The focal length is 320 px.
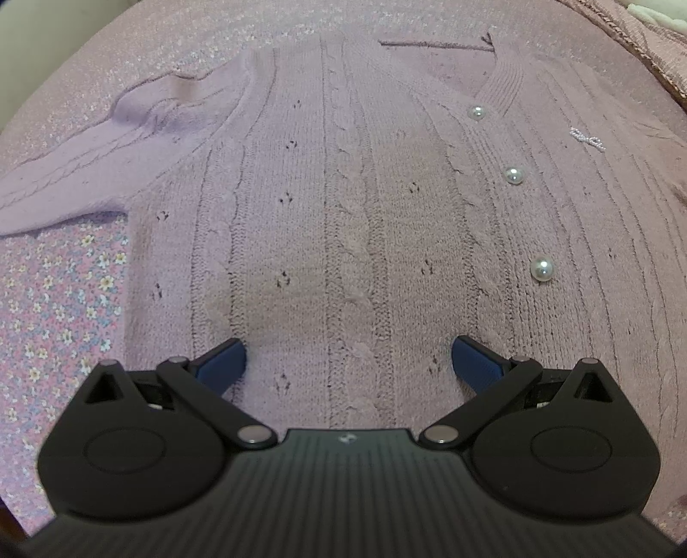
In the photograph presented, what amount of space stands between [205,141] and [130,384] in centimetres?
18.0

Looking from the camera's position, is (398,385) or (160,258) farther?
(160,258)

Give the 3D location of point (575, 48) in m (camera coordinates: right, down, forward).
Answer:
(0.346, -0.343, 0.299)

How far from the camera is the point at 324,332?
0.438 feet

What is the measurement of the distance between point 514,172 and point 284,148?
140 mm

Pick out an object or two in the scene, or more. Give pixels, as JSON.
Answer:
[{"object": "floral bedsheet", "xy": [60, 301]}, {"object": "small lilac cable-knit cardigan", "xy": [343, 206]}]

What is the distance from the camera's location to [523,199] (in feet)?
0.516

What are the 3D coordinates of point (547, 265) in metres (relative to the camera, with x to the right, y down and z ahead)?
(0.100, -0.004, 0.139)

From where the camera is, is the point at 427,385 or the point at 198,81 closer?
the point at 427,385

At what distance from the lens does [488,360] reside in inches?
3.97

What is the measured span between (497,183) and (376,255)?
0.279 feet

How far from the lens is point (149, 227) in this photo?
0.164 m

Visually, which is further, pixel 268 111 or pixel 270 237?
pixel 268 111

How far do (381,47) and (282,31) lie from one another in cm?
13.7

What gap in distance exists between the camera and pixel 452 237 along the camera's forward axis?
0.489ft

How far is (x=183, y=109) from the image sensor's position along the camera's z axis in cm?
21.0

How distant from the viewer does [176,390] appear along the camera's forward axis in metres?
0.073

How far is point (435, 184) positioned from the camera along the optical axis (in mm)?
164
